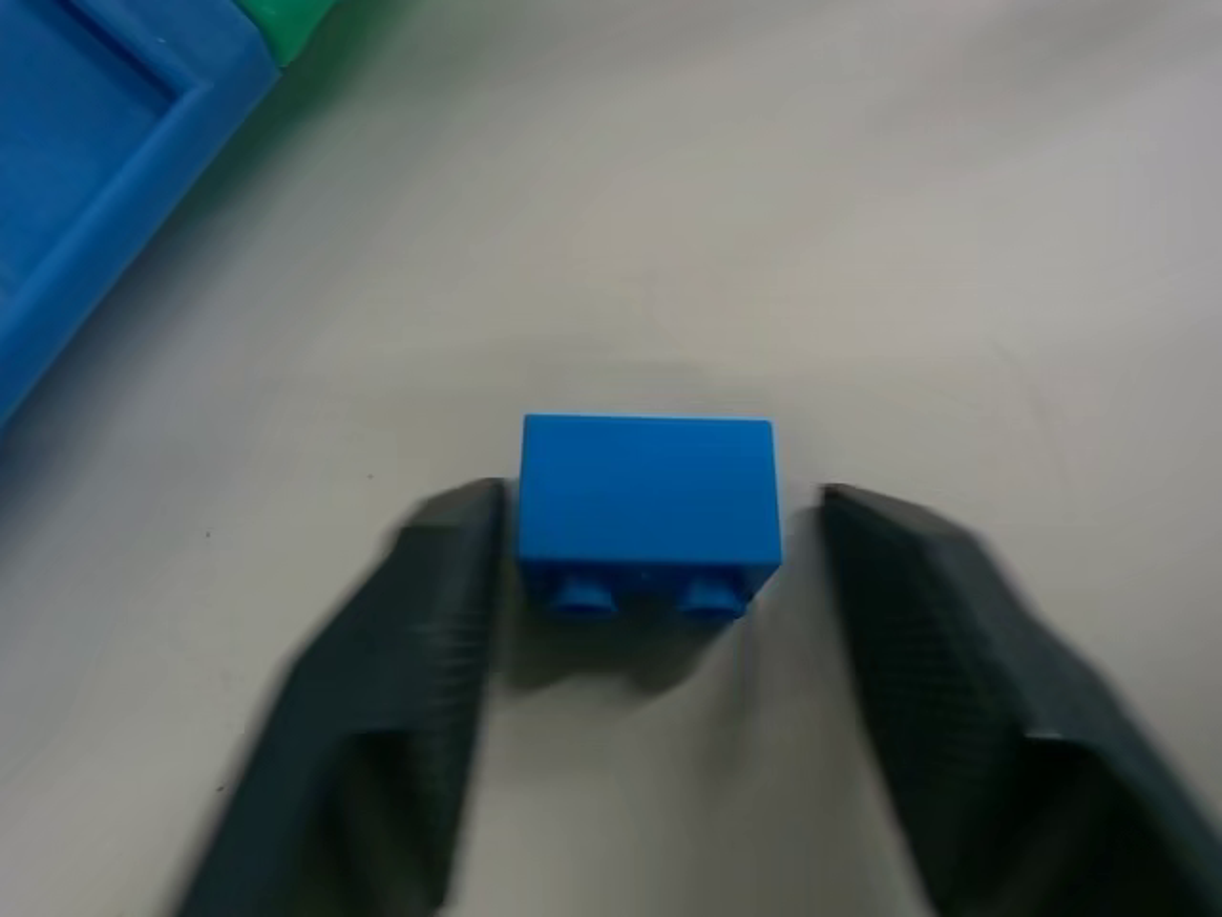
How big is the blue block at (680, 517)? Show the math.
Real span ≈ 2.9 cm
Edge pixels: (520, 515), (778, 519)
Apparent span = √((778 - 520)² + (519 - 515)²) = 258 px
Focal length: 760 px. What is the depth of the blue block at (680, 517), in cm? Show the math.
Depth = focal length · real span / apparent span = 760 · 2.9 / 258 = 8.5 cm
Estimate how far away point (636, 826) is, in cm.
8.9
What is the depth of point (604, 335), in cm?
11.6
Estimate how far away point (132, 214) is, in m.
0.096
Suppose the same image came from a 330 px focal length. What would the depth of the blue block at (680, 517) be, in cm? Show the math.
Depth = focal length · real span / apparent span = 330 · 2.9 / 258 = 3.7 cm
